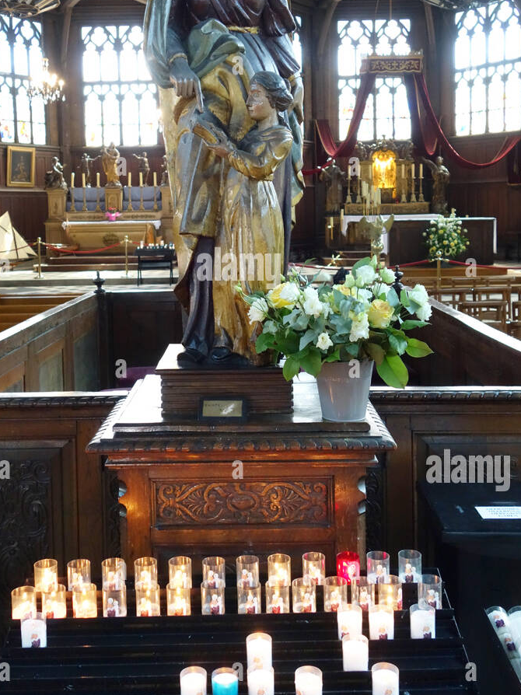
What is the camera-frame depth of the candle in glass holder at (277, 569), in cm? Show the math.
Edge pixels: (279, 552), (279, 584)
True span across the line of sight ≈ 9.3 cm
Span in the image = 584 - 552 = 32 px
Focal length ≈ 840 px
Distance from the camera = focal length * true span / span in the image = 840 * 9.3 / 32 = 244.1 cm
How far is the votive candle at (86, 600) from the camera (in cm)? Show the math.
Edge pixels: (85, 583), (84, 619)
True span across the line of sight ≈ 10.2 cm
Span in the image = sqrt((85 - 84)^2 + (619 - 583)^2) = 36 px
Distance from the camera = focal length * true span / span in the image = 840 * 10.2 / 36 = 238.0 cm
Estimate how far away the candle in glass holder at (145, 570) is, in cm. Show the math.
Edge pixels: (145, 556), (145, 587)
True span across the line of sight ≈ 8.7 cm
Span in the image = 587 - 556 = 31 px
Distance from the camera = focal length * true span / span in the image = 840 * 8.7 / 31 = 235.7 cm
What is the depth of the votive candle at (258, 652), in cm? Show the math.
Edge pixels: (258, 631), (260, 669)
True span across the line of sight ≈ 9.5 cm
Span in the image = sqrt((260 - 258)^2 + (669 - 631)^2) = 38 px
Distance from the camera = focal length * true span / span in the image = 840 * 9.5 / 38 = 210.0 cm
